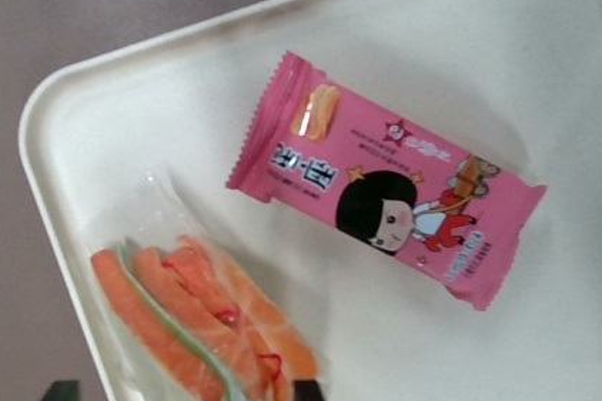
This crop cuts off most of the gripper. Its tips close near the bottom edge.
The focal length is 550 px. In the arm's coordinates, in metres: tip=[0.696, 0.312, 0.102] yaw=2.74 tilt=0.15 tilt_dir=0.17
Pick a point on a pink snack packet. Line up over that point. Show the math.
Pink snack packet: pixel (390, 183)
Spot straight below the gripper: (225, 296)
Offset right in the picture ≈ 0.065 m
Offset up in the picture ≈ 0.050 m
Picture right, in the arm's axes = (cos(yaw), sin(yaw)) = (cos(2.74), sin(2.74)) = (-0.920, 0.391)
Picture up, in the arm's axes = (-sin(yaw), cos(yaw)) = (-0.391, -0.920)
Move = offset right · picture right + offset up · picture up = 0.065 · (-0.920, 0.391) + 0.050 · (-0.391, -0.920) = (-0.079, -0.021) m
New position = tip + move = (0.696, 0.312) + (-0.079, -0.021) = (0.617, 0.291) m
Distance to move = √((-0.079)² + (-0.021)²) = 0.082 m
Lined up to begin with (within 0.02 m)? 0.082 ≥ 0.02, so no
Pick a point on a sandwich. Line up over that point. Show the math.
Sandwich: pixel (191, 324)
Spot straight below the gripper: (225, 296)
Offset right in the picture ≈ -0.013 m
Offset up in the picture ≈ -0.010 m
Picture right, in the arm's axes = (cos(yaw), sin(yaw)) = (cos(2.74), sin(2.74)) = (-0.920, 0.391)
Picture up, in the arm's axes = (-sin(yaw), cos(yaw)) = (-0.391, -0.920)
Move = offset right · picture right + offset up · picture up = -0.013 · (-0.920, 0.391) + (-0.010) · (-0.391, -0.920) = (0.016, 0.004) m
New position = tip + move = (0.696, 0.312) + (0.016, 0.004) = (0.712, 0.316) m
Distance to move = √(0.016² + 0.004²) = 0.016 m
Lined up to begin with (within 0.02 m)? 0.016 < 0.02, so yes
